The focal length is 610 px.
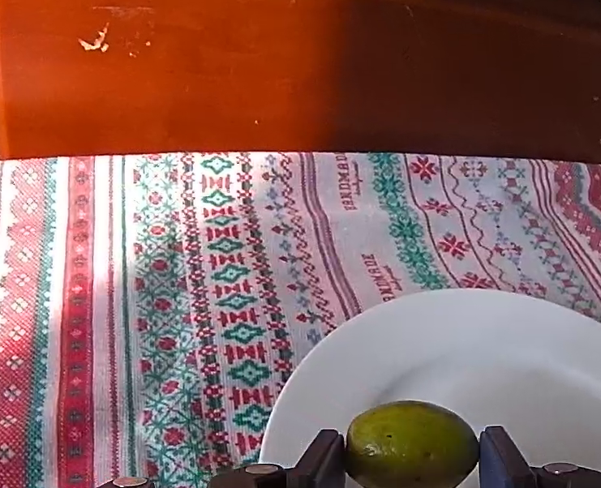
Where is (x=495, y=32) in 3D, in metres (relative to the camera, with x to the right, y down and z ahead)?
(0.102, -0.118, 0.305)

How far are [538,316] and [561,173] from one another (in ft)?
0.458

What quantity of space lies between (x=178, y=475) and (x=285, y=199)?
16.0 centimetres

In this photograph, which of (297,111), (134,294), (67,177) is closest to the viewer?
(134,294)

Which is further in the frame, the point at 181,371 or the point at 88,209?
the point at 88,209

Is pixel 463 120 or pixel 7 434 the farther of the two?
pixel 463 120

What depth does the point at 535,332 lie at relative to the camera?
25.5cm

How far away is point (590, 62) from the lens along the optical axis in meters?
0.323

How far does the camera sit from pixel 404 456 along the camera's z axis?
0.444 ft

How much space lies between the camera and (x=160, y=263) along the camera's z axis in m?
0.270

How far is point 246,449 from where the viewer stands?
20.9 cm

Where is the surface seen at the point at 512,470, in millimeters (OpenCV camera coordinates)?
(39, 43, 104)

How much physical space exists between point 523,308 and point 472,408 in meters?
0.060

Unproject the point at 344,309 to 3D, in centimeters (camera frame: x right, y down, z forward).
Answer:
(1.9, 2.8, 25.9)

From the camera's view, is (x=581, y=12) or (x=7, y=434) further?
(x=581, y=12)

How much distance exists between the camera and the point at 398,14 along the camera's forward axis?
29.4cm

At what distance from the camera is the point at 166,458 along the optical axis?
0.651 ft

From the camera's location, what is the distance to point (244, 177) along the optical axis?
311 millimetres

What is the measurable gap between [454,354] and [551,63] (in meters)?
0.191

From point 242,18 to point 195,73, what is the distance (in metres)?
0.038

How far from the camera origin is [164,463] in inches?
7.76

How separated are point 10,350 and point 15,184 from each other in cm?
9.2

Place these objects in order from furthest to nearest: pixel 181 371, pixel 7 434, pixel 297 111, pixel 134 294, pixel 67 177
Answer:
pixel 297 111, pixel 67 177, pixel 134 294, pixel 181 371, pixel 7 434
